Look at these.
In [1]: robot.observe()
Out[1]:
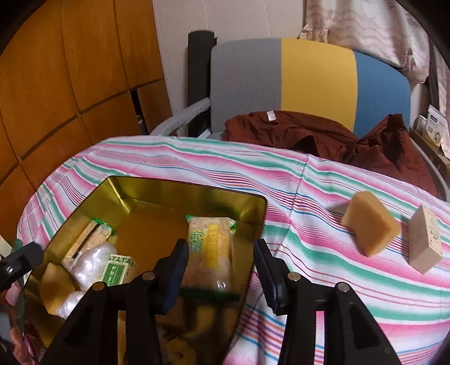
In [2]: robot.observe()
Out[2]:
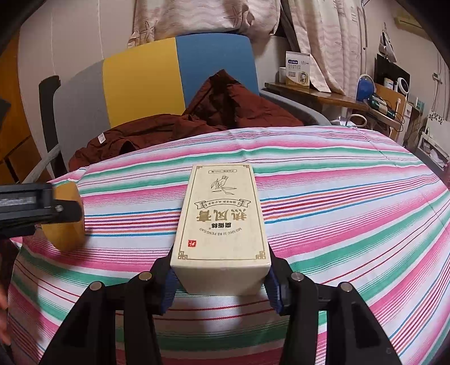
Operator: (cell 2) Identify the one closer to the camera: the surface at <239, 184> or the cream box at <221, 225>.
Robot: The cream box at <221, 225>.
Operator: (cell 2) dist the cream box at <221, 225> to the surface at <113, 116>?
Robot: Approximately 847 mm.
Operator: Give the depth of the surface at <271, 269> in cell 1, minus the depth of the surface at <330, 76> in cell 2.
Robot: -763 mm.
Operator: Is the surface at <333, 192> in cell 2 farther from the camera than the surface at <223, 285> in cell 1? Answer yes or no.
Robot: Yes.
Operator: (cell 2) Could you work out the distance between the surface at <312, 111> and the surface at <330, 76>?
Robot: Approximately 689 mm.
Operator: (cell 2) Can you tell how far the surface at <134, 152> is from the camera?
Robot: Approximately 293 mm.
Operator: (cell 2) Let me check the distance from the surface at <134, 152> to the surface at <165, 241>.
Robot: Approximately 220 mm.
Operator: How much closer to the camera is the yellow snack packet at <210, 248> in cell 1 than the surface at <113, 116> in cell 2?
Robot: 508 mm.
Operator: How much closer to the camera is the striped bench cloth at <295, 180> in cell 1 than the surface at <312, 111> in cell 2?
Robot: 262 mm.
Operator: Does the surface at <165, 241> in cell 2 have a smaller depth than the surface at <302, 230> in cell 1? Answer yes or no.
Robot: Yes.
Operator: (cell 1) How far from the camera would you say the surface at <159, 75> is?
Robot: Approximately 1080 mm.
